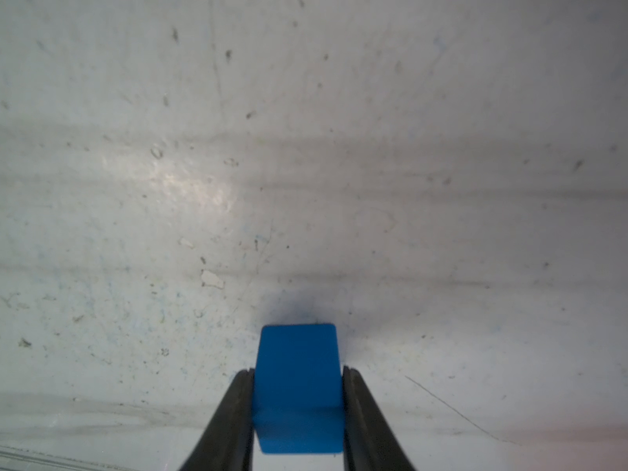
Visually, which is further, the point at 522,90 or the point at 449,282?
the point at 449,282

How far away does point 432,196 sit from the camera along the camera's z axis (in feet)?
0.259

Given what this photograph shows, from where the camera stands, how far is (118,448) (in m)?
0.153

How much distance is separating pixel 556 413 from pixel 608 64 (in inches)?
5.98

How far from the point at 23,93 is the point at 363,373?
0.469ft

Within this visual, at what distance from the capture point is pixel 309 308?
100 mm

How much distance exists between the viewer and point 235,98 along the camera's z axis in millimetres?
64

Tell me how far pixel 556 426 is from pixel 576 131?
0.153 m

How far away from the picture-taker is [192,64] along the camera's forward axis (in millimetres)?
61

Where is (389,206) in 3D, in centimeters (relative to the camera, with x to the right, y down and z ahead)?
(2.2, -0.8, 8.0)

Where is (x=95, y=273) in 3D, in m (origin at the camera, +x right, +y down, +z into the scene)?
(-0.077, 0.013, 0.089)

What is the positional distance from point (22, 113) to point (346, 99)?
0.083 meters

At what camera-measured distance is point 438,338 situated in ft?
0.359

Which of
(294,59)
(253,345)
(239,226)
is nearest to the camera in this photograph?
(294,59)

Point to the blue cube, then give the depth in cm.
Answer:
(298, 386), 8.4 cm

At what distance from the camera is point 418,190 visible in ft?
0.255

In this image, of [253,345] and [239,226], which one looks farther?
[253,345]

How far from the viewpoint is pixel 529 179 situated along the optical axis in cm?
7.7
